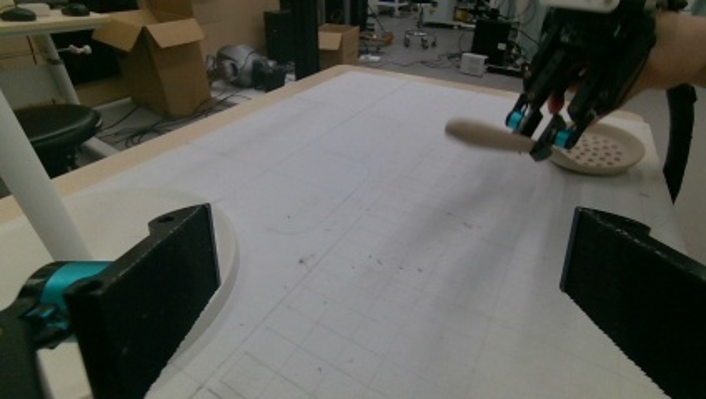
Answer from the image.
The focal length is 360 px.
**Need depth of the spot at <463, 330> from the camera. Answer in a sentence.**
It's about 22.8 centimetres away.

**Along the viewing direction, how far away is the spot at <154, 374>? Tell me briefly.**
6.5 centimetres.

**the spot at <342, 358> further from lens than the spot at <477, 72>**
No.

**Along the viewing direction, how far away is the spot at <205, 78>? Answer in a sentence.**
I'd say 226.3 centimetres.

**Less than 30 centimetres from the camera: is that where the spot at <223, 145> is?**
No.

